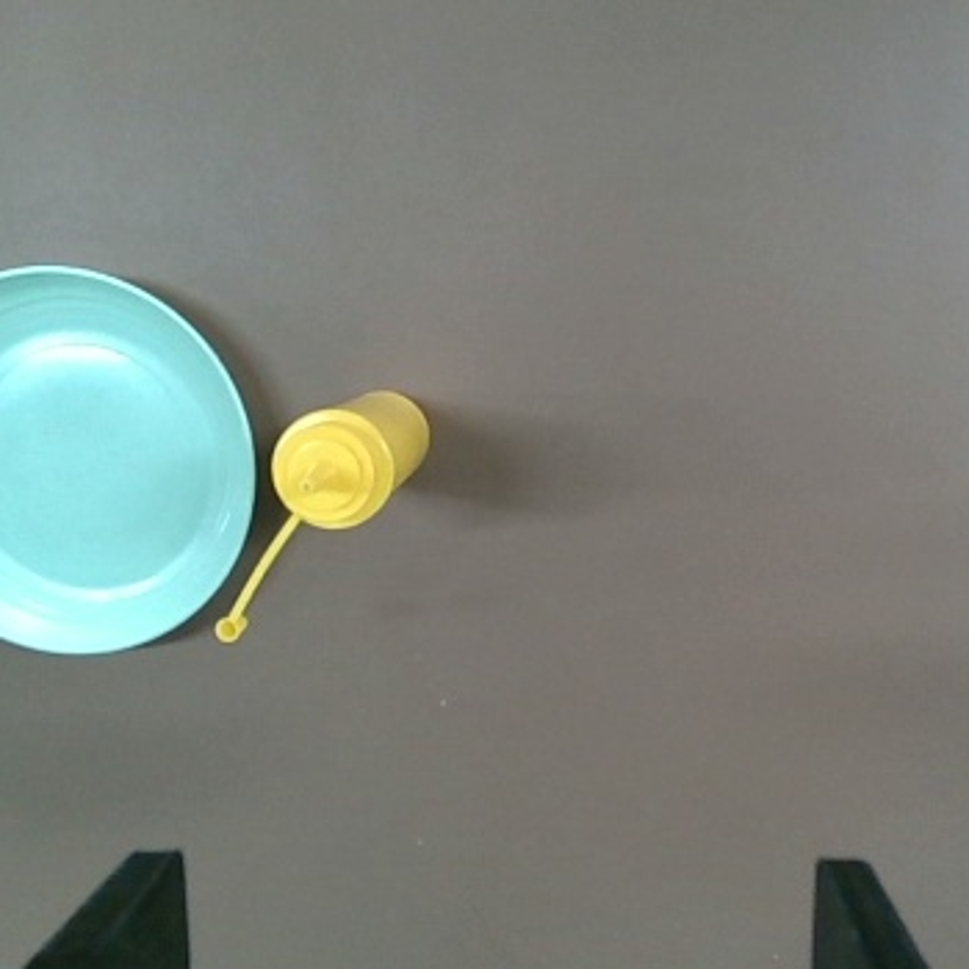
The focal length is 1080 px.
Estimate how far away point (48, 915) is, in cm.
61.2
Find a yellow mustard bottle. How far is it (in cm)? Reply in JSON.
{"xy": [347, 460], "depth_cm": 41.2}
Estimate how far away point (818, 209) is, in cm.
53.7
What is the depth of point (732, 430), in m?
0.556
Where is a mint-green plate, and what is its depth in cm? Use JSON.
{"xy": [62, 460], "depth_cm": 56.1}
